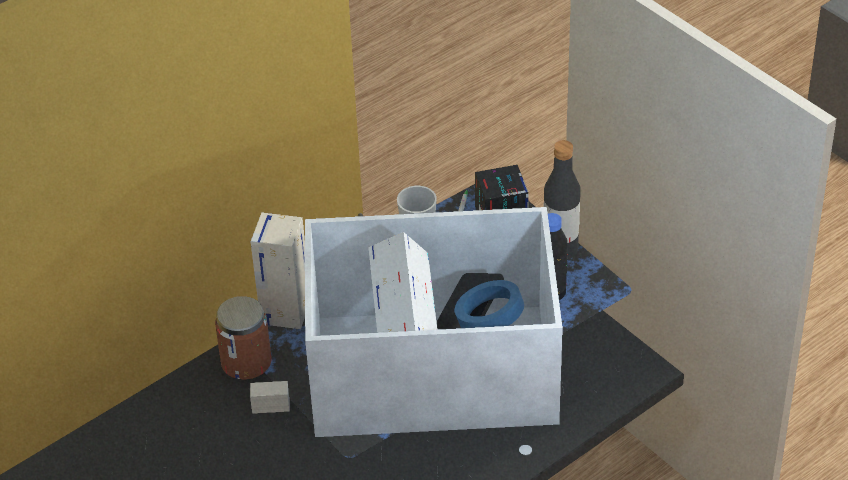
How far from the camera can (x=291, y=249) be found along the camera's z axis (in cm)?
307.9

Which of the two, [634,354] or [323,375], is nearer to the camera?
[323,375]

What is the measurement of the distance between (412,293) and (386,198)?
143.4cm

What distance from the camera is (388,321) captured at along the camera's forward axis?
2966 mm

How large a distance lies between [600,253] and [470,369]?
2.529 ft

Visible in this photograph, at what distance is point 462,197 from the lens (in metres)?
3.41

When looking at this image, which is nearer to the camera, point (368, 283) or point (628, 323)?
point (368, 283)

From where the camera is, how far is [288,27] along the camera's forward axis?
3359 millimetres

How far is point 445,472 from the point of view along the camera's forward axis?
298.7 centimetres

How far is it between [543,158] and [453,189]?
229 mm

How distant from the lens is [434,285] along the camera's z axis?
3.18 meters

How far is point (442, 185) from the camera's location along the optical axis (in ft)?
14.50

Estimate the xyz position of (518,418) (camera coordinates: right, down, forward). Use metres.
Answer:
(0.146, 0.276, 3.035)

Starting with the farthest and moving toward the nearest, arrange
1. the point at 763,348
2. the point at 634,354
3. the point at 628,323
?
the point at 628,323
the point at 763,348
the point at 634,354

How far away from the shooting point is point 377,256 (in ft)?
9.97

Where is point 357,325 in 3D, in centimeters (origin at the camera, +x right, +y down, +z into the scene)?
(-10.9, 14.0, 320.7)

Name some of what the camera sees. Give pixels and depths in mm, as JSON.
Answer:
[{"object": "bottle", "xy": [564, 194], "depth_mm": 3204}]

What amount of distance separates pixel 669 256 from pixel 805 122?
540mm
